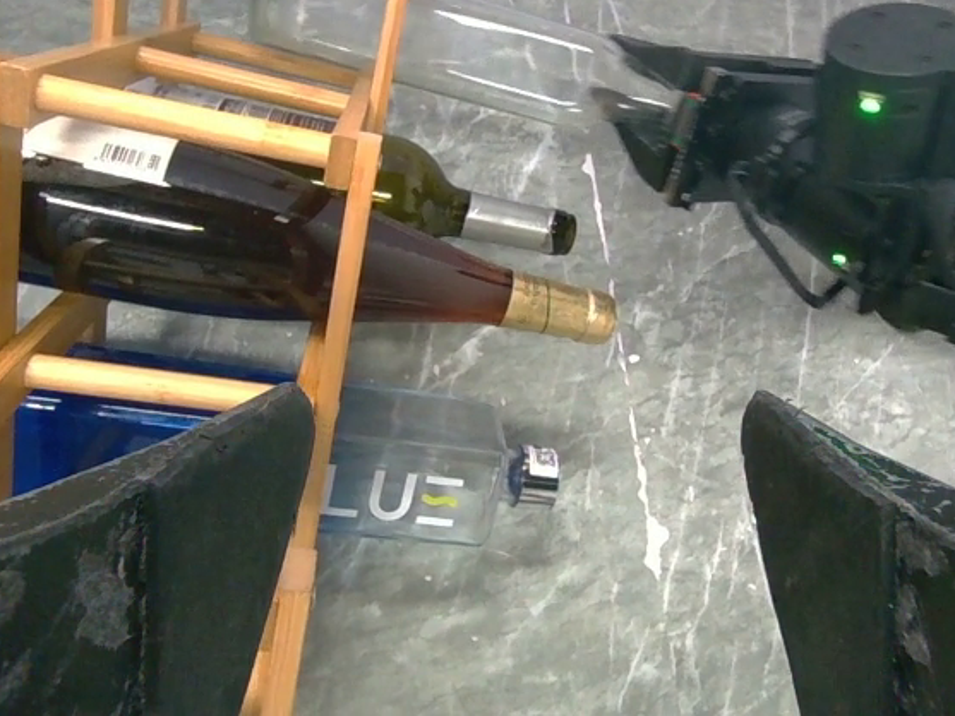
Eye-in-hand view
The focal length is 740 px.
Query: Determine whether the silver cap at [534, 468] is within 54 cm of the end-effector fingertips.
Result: Yes.
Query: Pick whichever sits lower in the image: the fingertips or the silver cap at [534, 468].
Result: The silver cap at [534, 468].
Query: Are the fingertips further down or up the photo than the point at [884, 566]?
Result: Up.
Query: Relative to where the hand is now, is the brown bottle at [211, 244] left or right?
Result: Left.
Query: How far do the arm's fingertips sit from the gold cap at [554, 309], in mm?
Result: 226 mm.
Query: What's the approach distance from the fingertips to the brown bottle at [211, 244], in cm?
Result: 13 cm.
